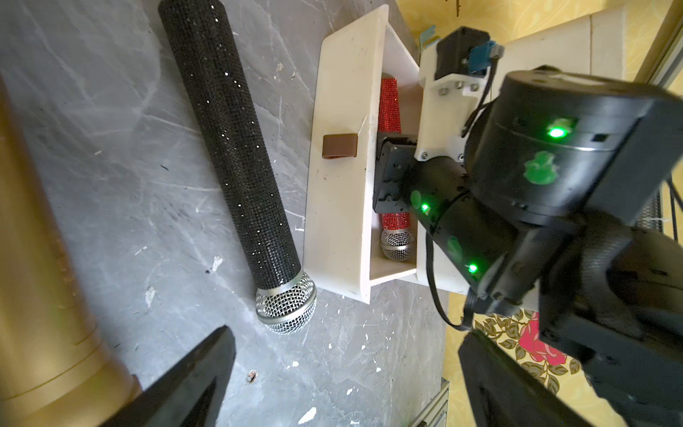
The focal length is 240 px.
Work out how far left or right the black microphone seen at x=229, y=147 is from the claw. Left by 3.1in.
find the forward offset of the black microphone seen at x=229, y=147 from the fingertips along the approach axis Roughly 4.0in.
